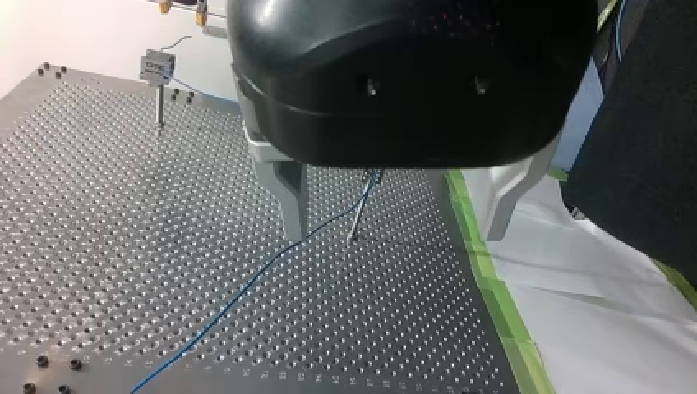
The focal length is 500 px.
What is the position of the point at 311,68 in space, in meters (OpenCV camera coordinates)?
(-0.007, -0.024, 0.082)

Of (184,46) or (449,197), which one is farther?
(184,46)

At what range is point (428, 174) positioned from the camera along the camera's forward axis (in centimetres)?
100.9

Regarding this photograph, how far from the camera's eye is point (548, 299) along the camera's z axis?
78.3 centimetres

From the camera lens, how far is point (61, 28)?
1.36 m

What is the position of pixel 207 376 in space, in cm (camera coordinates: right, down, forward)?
(-15.4, 17.3, 52.7)

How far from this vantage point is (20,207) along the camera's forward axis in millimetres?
652

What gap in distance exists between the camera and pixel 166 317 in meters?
0.57

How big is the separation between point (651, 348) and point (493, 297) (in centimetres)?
24.8

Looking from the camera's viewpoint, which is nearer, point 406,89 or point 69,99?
point 406,89

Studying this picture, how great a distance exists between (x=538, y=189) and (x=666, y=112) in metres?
0.28

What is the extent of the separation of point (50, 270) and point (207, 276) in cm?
17.7

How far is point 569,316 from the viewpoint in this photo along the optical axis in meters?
0.76

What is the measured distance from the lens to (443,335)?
0.66 m

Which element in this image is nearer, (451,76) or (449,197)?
(451,76)

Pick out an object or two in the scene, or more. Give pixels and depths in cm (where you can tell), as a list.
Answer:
- cable (247,288)
- thin post (360,207): 74.2 cm

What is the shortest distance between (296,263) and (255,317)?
11.7cm

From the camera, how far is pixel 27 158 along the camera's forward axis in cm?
73.4
